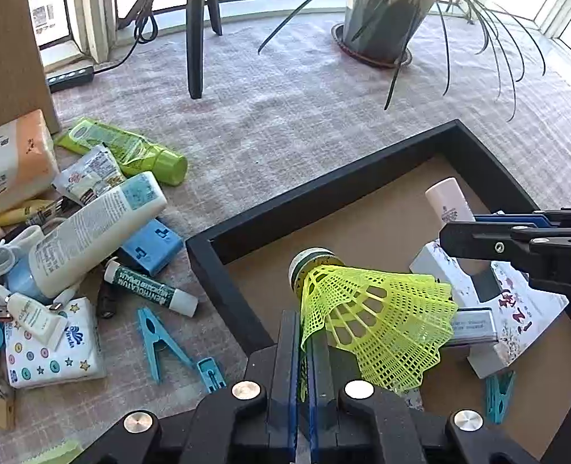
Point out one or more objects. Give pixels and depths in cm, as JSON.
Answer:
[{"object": "potted plant", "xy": [389, 8], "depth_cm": 37.1}, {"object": "yellow shuttlecock", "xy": [366, 315], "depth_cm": 12.8}, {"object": "black tray", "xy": [218, 287], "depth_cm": 20.7}, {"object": "blue clothespin", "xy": [496, 394], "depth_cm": 22.8}, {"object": "small white box", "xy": [532, 309], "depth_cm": 24.6}, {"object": "tripod", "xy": [196, 8], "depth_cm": 29.9}]

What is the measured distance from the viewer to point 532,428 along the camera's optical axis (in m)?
0.23

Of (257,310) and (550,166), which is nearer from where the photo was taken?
(257,310)

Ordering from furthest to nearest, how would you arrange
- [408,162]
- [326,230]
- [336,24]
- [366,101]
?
[336,24]
[366,101]
[408,162]
[326,230]

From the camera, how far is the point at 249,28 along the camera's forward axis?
45.4cm

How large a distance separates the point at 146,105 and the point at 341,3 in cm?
42.4

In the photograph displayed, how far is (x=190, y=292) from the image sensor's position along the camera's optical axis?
0.25m

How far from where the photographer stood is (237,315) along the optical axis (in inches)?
7.88

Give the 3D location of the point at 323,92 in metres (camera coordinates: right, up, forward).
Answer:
(0.045, 0.168, 0.398)

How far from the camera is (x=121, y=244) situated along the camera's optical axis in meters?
0.22

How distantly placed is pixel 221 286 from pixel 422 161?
0.26 m

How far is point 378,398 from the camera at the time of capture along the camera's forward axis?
0.07 metres

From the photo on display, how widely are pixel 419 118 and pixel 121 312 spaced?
1.310 ft

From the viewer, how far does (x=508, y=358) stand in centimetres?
22.0

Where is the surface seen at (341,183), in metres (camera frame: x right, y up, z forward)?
(0.045, 0.039, 0.278)

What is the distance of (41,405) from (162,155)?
223 millimetres

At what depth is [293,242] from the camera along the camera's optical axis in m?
0.28
